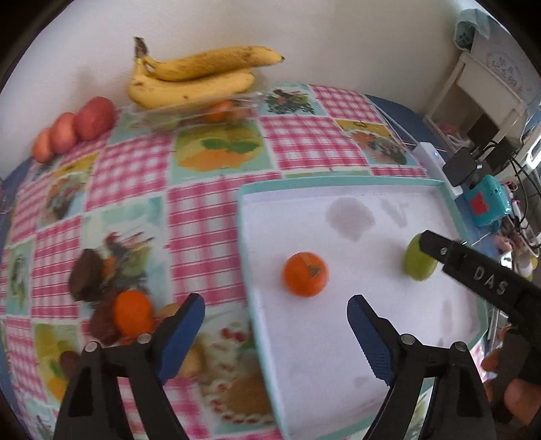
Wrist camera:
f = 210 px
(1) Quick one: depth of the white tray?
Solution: Roughly 0.139 m.
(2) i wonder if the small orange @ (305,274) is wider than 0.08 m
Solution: No.
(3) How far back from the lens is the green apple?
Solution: Roughly 0.164 m.
